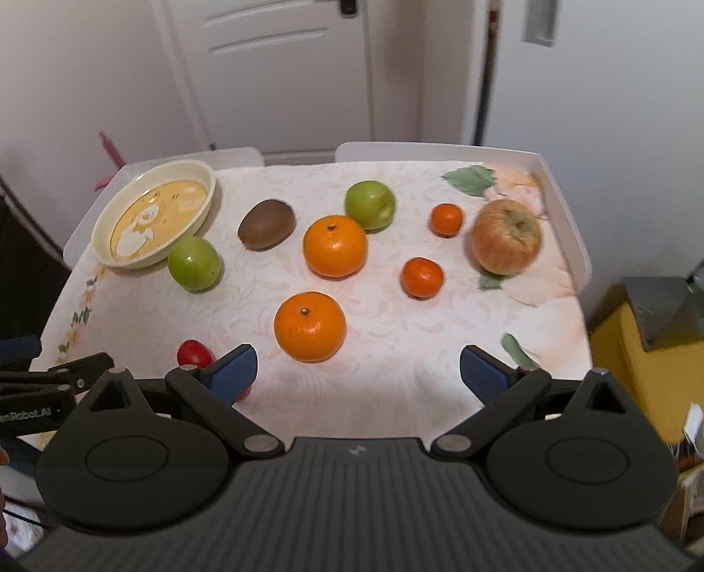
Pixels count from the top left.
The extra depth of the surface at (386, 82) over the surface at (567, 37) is 813 mm.
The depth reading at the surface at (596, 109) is 354 mm.
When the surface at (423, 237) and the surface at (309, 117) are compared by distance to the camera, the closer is the surface at (423, 237).
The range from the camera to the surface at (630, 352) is 538 mm.
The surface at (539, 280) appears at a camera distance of 294 mm.
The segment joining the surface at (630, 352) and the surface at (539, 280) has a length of 536 mm.
